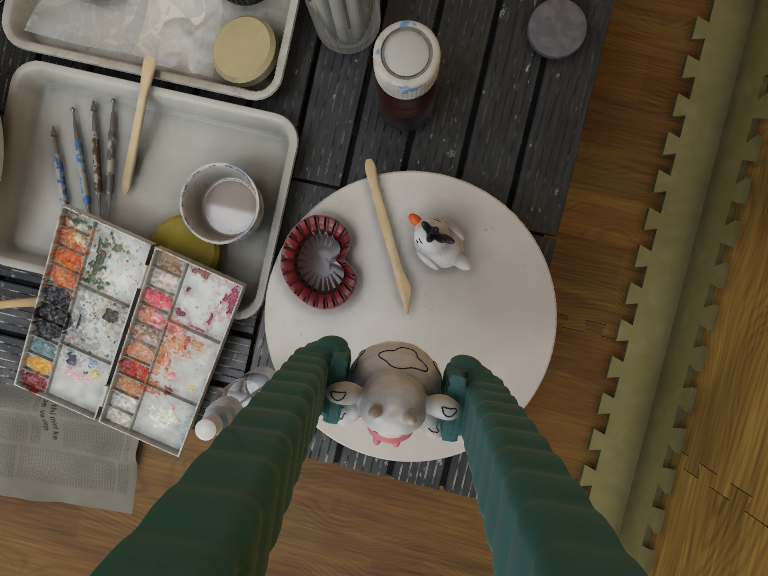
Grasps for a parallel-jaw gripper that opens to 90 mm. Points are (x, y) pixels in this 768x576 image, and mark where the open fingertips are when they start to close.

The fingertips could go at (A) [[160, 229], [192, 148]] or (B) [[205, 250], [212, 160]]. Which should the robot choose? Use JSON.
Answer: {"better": "B", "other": "misses"}

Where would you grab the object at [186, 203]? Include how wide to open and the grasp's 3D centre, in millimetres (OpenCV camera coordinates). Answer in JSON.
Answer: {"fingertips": [[220, 250], [250, 168]], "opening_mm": 90, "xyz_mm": [-153, -81, 491]}

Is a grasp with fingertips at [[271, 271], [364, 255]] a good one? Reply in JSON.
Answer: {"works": true}

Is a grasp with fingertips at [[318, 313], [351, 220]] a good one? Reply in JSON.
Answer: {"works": true}

